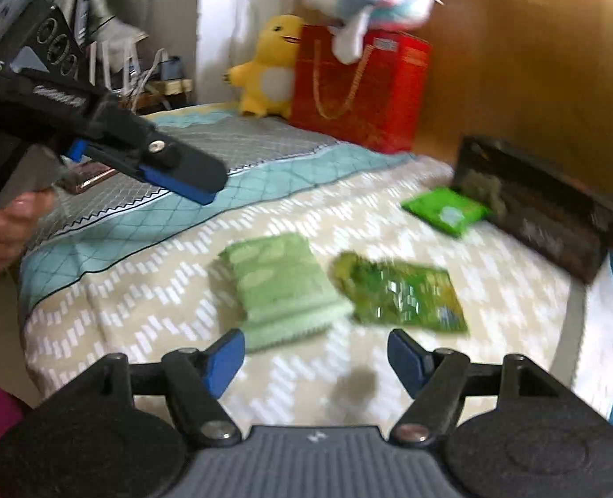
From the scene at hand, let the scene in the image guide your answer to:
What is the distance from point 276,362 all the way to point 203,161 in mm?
109

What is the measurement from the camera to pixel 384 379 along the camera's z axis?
16.0 cm

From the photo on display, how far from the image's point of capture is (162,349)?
165 mm

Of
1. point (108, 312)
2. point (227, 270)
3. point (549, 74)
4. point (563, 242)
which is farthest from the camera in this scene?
point (549, 74)

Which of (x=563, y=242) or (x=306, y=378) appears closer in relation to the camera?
(x=306, y=378)

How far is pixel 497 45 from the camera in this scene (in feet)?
1.20

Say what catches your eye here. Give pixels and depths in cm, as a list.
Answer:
- red gift bag (359, 87): 46.4 cm
- pale packet (279, 290): 18.4 cm
- phone (87, 180): 33.4 cm
- yellow plush (272, 66): 55.3 cm

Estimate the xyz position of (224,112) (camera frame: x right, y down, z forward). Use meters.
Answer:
(-0.167, -0.276, 0.610)

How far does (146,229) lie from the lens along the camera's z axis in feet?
0.86

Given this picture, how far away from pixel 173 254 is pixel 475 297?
0.23 m

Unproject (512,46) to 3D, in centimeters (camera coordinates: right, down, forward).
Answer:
(30.3, -30.5, 34.7)

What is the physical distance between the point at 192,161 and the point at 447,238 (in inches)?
9.20

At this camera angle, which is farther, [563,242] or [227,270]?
[563,242]

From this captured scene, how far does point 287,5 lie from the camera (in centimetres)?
60.9

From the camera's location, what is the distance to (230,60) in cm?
77.4

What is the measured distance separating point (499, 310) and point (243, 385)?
18.2 cm

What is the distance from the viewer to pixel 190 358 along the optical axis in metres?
0.09

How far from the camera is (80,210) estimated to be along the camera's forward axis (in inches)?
11.26
